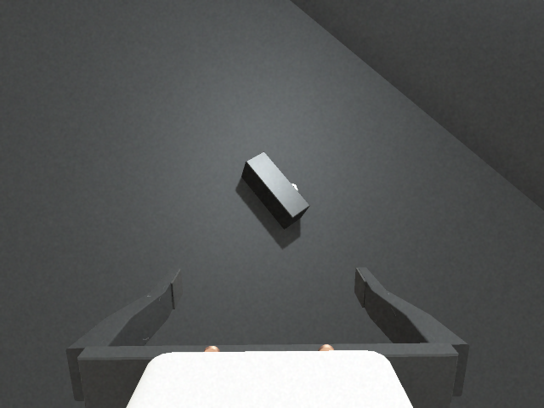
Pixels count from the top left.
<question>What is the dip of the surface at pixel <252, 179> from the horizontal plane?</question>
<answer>90°</answer>
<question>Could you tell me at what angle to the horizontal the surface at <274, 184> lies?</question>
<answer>0°</answer>
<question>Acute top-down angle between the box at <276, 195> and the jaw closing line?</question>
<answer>51°</answer>
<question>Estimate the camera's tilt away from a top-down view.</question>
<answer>30°</answer>
